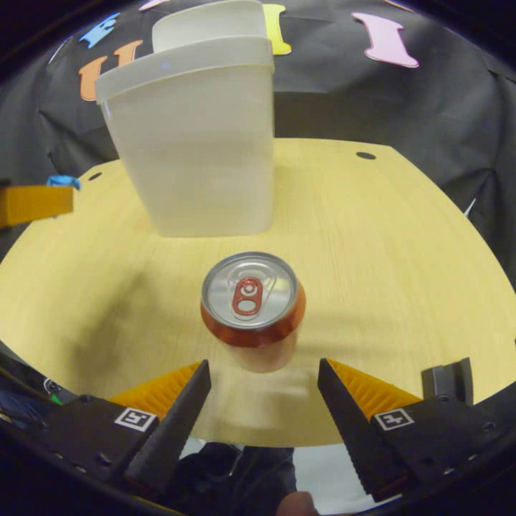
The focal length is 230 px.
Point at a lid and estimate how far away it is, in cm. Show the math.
Location: (249, 292)
Edges: (202, 290), (298, 290)
Size in pixels = 298 − 202 = 96 px
Physical size ≈ 5.3 cm
Distance = focal length × physical size ÷ size in pixels = 230 × 5.3 ÷ 96 = 12.7 cm
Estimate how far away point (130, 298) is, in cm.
25.7
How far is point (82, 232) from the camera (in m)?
0.364
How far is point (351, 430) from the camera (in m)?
0.073
